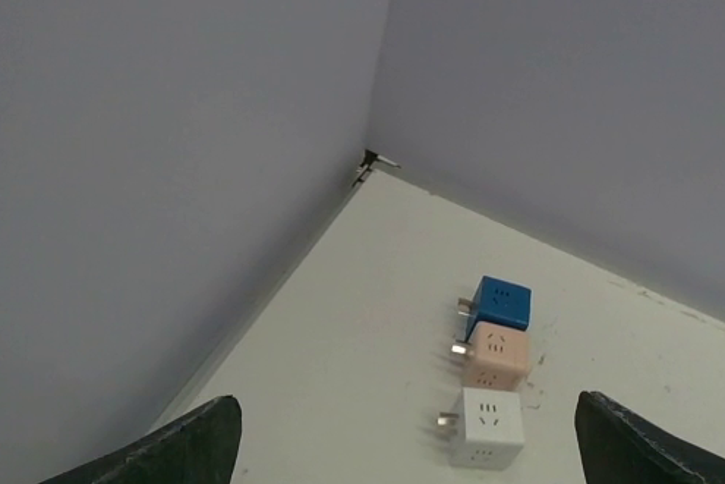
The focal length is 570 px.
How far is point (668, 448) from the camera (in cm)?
10.2
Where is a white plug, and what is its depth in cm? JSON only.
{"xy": [485, 423], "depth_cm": 53.7}
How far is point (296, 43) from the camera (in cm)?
52.2
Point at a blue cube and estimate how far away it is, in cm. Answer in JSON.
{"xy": [501, 302], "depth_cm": 63.7}
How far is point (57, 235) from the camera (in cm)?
34.3
